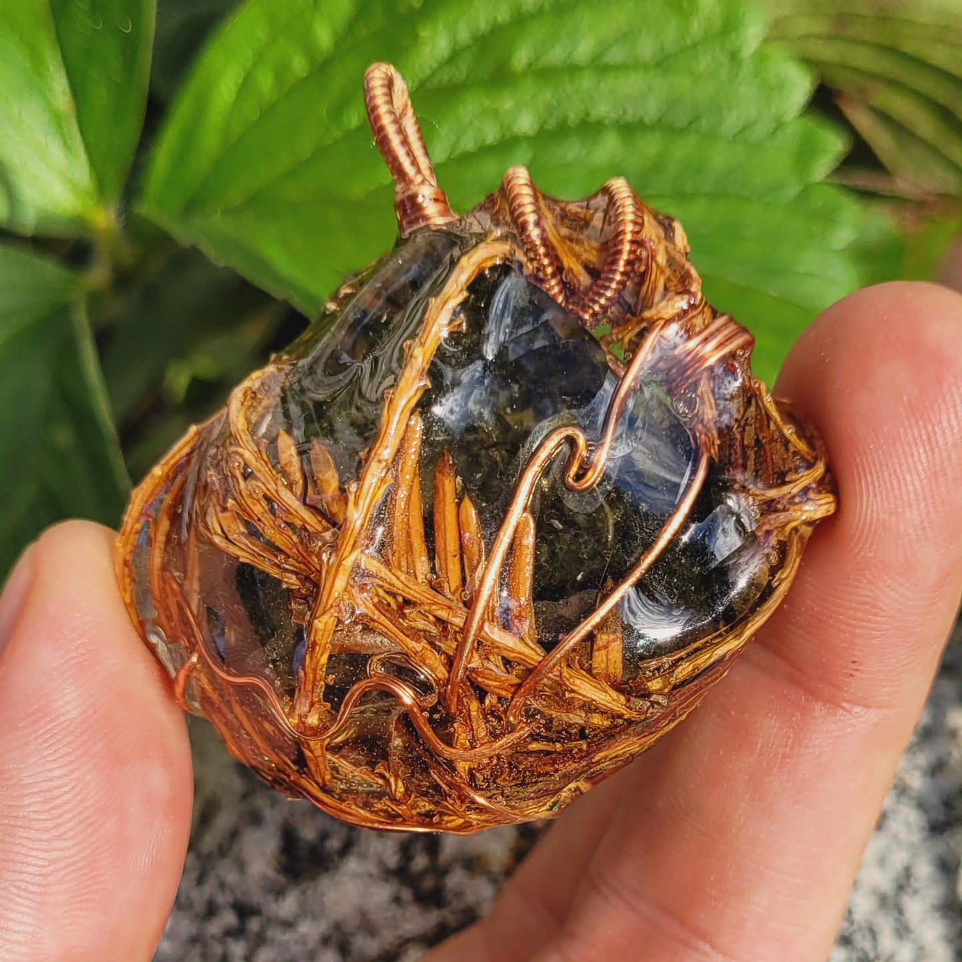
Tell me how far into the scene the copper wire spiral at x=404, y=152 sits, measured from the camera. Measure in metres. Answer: Approx. 0.129 metres
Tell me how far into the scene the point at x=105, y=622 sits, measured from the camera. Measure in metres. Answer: Approx. 0.146 metres
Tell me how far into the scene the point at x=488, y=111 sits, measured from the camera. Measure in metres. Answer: Approx. 0.166 metres
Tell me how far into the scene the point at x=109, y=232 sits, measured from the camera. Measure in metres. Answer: Approx. 0.180 metres
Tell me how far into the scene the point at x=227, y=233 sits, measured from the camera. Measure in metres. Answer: Approx. 0.171 metres
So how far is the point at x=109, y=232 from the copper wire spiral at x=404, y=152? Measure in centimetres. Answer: Approx. 6.3 centimetres
